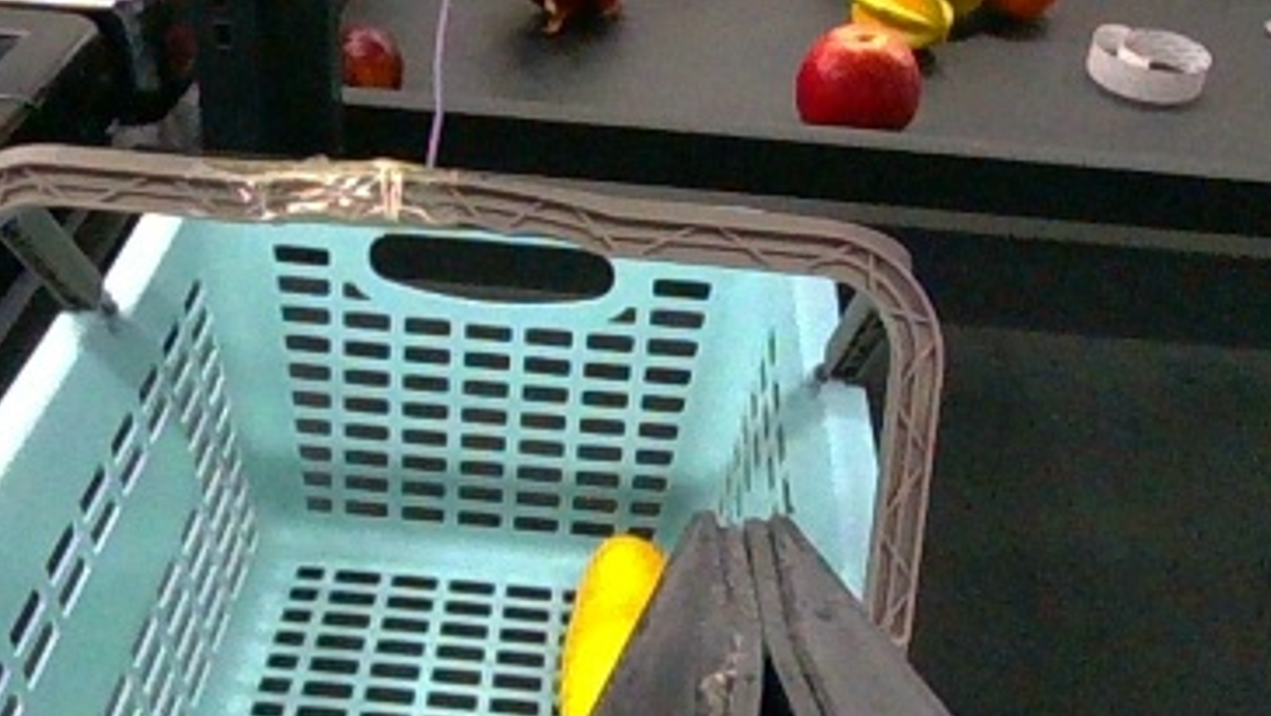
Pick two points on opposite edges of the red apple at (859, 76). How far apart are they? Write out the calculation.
True size: about 9.4 cm
Edges: (797, 76), (920, 76)
Apparent size = 920 - 797 = 123 px
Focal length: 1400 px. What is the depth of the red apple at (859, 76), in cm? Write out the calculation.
Distance from the camera = focal length * true size / apparent size = 1400 * 9.4 / 123 = 107.0 cm
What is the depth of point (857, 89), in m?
1.087
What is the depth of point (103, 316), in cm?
50.4
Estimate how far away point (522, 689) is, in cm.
63.0
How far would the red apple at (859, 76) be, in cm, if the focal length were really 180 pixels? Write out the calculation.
Distance from the camera = focal length * true size / apparent size = 180 * 9.4 / 123 = 13.8 cm
